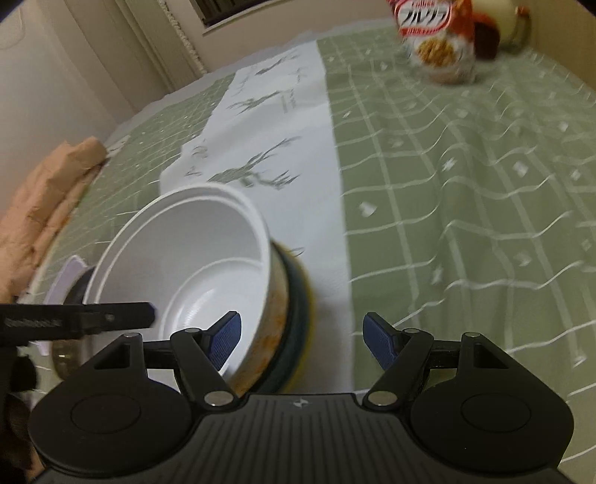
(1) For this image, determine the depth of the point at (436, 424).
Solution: About 4.5 centimetres from the camera.
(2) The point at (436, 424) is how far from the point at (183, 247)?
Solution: Looks like 16.5 centimetres.
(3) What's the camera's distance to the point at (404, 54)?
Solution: Estimated at 47.2 centimetres.
